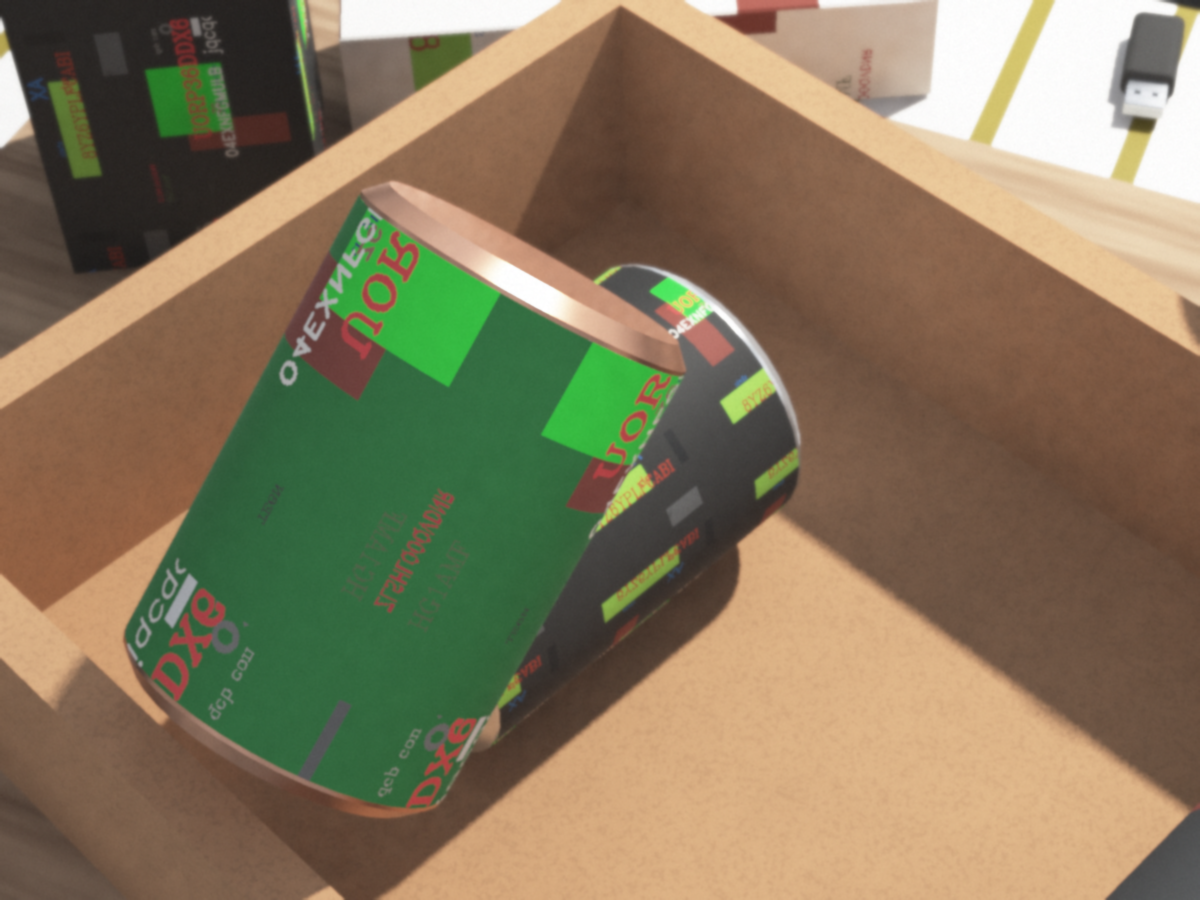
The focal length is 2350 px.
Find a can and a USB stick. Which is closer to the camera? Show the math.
Can: pixel (398, 506), depth ≈ 44.0 cm
USB stick: pixel (1151, 63), depth ≈ 71.6 cm
Depths: 44.0 < 71.6
Closer: can
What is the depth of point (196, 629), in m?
0.452
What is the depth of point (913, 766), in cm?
56.1
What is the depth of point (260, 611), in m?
0.446
